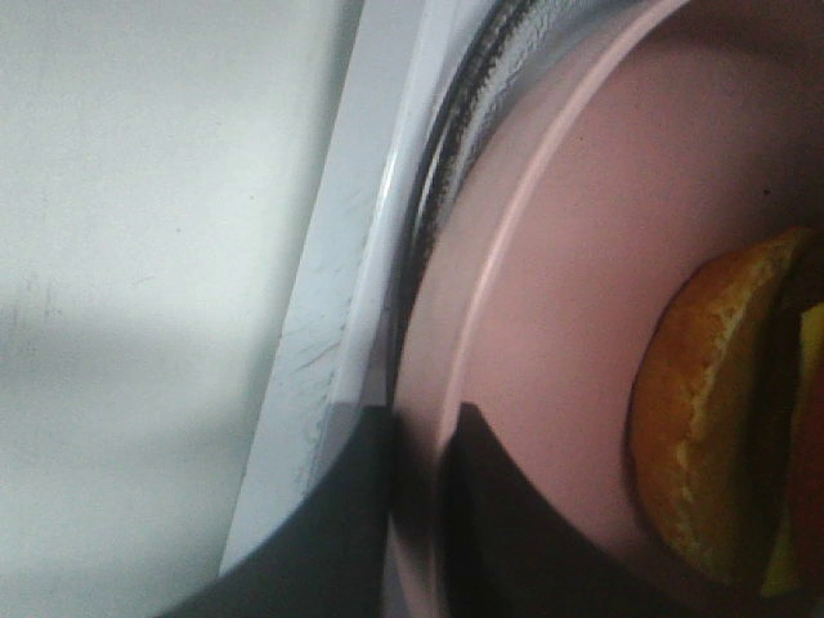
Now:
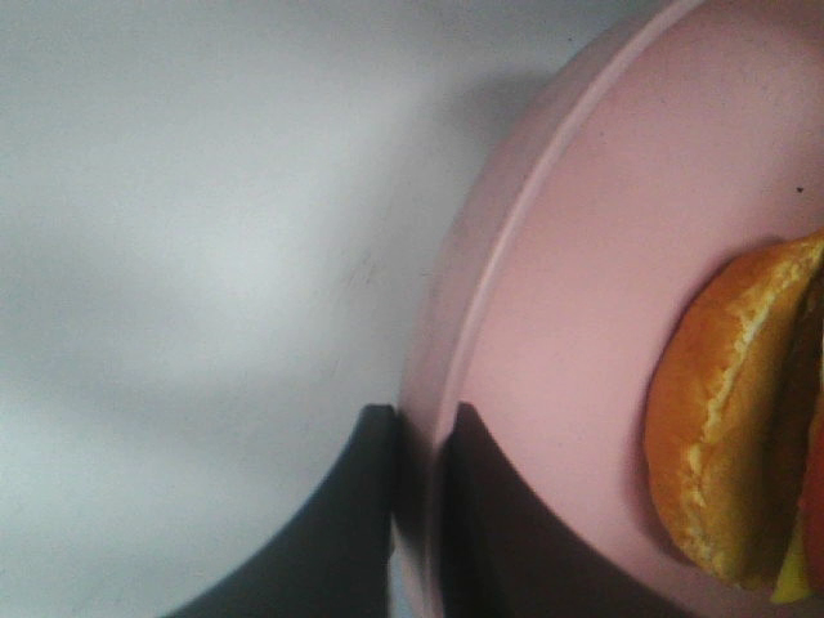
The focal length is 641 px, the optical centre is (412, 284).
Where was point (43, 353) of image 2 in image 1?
out of view
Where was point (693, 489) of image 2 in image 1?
moved
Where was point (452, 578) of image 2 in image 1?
on the gripper
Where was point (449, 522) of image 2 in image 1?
on the gripper
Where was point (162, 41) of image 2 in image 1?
out of view
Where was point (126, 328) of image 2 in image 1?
out of view
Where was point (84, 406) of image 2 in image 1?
out of view
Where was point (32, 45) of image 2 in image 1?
out of view
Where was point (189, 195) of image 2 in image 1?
out of view
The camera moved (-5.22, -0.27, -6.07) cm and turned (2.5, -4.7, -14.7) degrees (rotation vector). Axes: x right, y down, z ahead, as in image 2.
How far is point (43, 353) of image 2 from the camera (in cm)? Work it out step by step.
Same point in image 1: out of view, so can't triangulate
Depth ≈ 16.7 cm
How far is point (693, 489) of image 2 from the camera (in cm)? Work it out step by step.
Same point in image 1: it moved, so can't triangulate
Depth ≈ 15.2 cm
